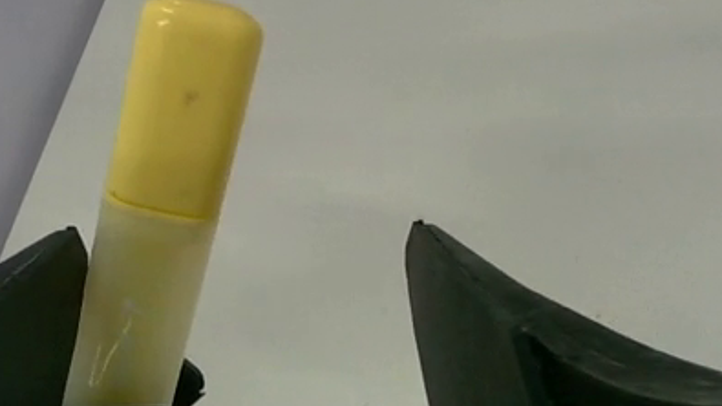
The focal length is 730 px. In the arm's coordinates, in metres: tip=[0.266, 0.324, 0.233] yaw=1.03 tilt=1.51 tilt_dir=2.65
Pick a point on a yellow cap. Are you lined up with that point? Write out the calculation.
Yellow cap: pixel (196, 50)
Spot straight below the gripper: (245, 245)
Gap right in the picture: about 0.017 m (measured in the arm's xy plane; from this camera angle, the point appears left of the landing spot)
Gap up in the picture: about 0.022 m
Picture right, in the arm's axes = (cos(yaw), sin(yaw)) = (cos(1.03), sin(1.03)) = (0.515, 0.857)
Picture up, in the arm's axes = (-sin(yaw), cos(yaw)) = (-0.857, 0.515)
Move = gap right * picture right + gap up * picture up = 0.017 * (0.515, 0.857) + 0.022 * (-0.857, 0.515) = (-0.010, 0.026) m
New position = tip + move = (0.266, 0.324) + (-0.010, 0.026) = (0.256, 0.350) m
Length of the move = sqrt((-0.010)^2 + 0.026^2) = 0.028 m
Lined up (within 0.02 m)? 0.028 >= 0.02, so no
